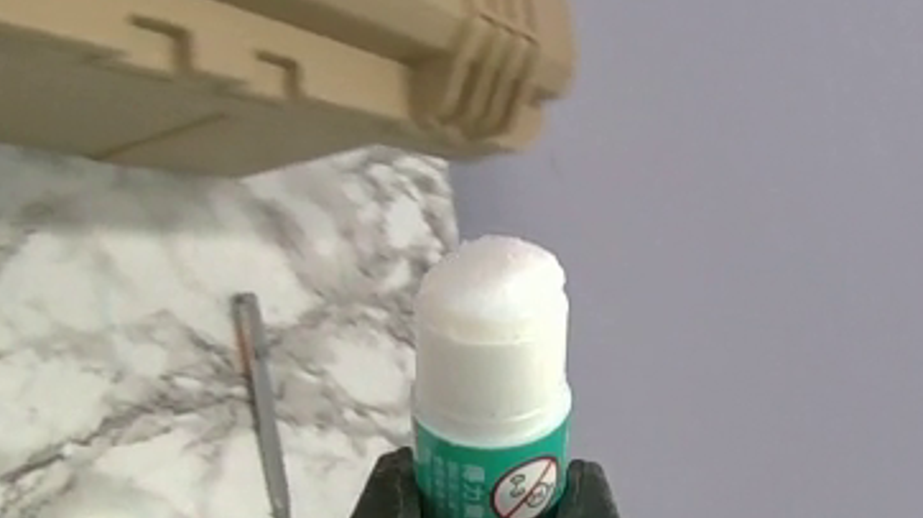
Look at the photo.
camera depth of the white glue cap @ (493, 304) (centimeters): 11
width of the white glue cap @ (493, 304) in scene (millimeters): 17
